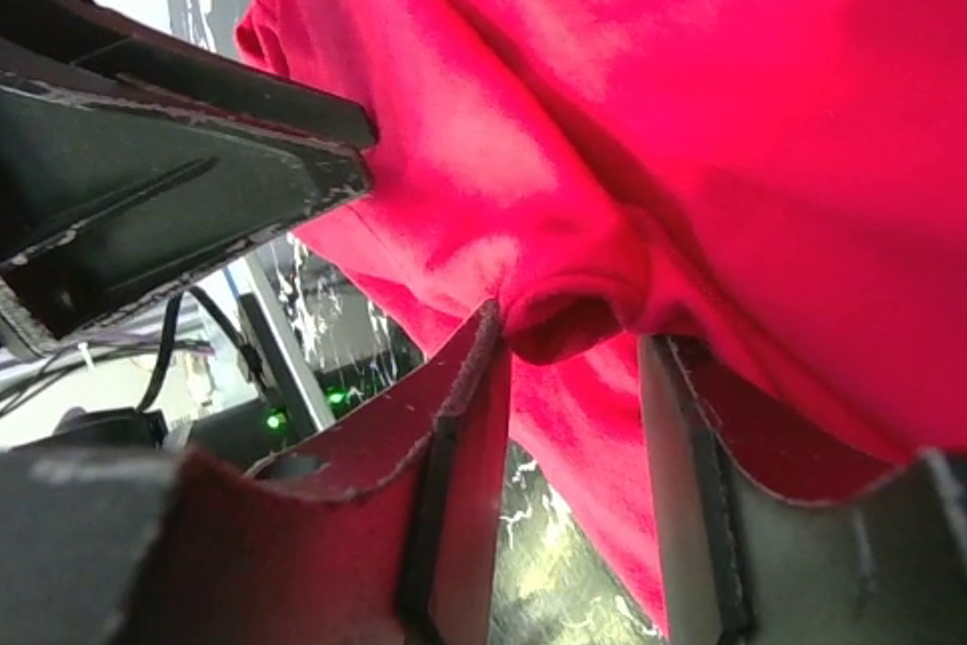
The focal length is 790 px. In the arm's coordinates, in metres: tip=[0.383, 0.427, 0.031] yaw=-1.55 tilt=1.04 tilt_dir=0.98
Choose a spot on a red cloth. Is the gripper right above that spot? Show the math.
Red cloth: pixel (789, 45)
Spot straight below the gripper: (573, 315)
Offset right in the image ≈ 0.040 m
Offset up in the image ≈ 0.055 m
Image right, in the arm's axes = (cos(yaw), sin(yaw)) = (cos(-1.55), sin(-1.55)) = (0.021, -1.000)
Image up, in the arm's axes = (-sin(yaw), cos(yaw)) = (1.000, 0.021)
Move = offset right * image right + offset up * image up = 0.040 * (0.021, -1.000) + 0.055 * (1.000, 0.021) = (0.056, -0.039) m
New position = tip + move = (0.383, 0.427) + (0.056, -0.039) = (0.439, 0.388) m
Distance to move = sqrt(0.056^2 + (-0.039)^2) = 0.068 m
Lined up (within 0.02 m)? 0.068 >= 0.02, so no
